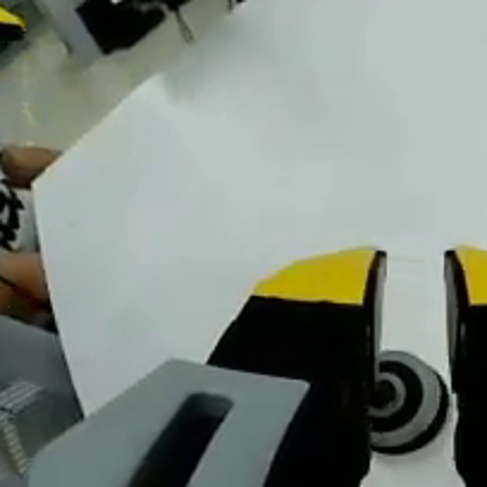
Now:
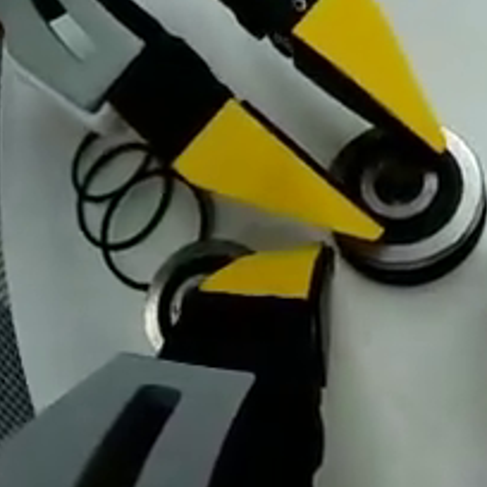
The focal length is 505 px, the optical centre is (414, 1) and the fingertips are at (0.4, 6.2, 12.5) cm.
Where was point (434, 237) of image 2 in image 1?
[410, 424]
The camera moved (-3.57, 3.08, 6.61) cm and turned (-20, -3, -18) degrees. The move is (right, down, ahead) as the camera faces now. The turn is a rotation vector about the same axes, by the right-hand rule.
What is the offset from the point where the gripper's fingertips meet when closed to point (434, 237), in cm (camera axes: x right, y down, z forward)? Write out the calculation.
Match in image 1: (410, 424)
Lens distortion: too large to triangulate
Estimated depth ~ 11.3 cm
Right of the camera ~ 0.5 cm
Down from the camera ~ 5.7 cm
From the fingertips = (right, down, depth) - fingertips = (0.5, 5.7, 11.3) - (0.4, 6.2, 12.5) = (0.1, -0.5, -1.2) cm
Would closing now pinch that exact spot? yes
